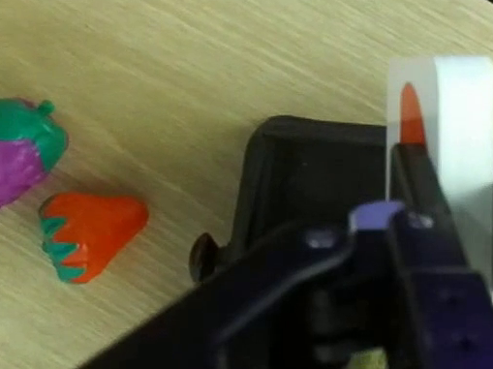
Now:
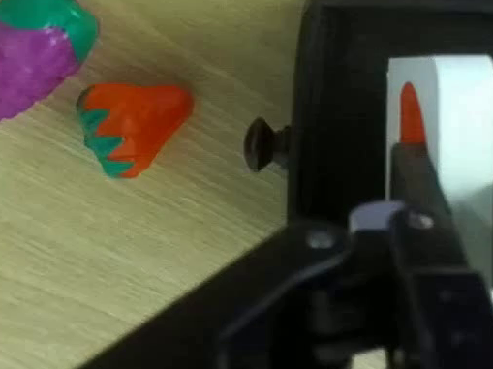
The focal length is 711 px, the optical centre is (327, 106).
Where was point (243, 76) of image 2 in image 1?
[196, 193]
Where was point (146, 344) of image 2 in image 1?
on the gripper
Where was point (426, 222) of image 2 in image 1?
on the gripper
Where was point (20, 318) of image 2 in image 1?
out of view
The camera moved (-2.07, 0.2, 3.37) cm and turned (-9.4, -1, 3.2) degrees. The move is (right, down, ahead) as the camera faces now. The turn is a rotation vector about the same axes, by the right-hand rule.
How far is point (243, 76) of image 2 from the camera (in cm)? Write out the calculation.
Match in image 1: (196, 193)
Lens distortion: small
Without the rotation = (196, 193) rotated by (9.4, 1, -3.2) degrees = (211, 83)
Shift in x = 211 - 243 = -32 px
Pixels from centre = 211 - 327 = -116 px
Depth = (focal length × move right - pixels from centre × move ahead) / shift = (711 × (-2.07) - (-116) × 3.37) / (-32) = (-1471.77 - (-390.92)) / (-32) = -1080.85 / (-32) = 33.8 cm
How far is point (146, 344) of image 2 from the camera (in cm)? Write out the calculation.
Match in image 1: it moves with the camera, so can't triangulate
Depth by eye ≈ 9.5 cm
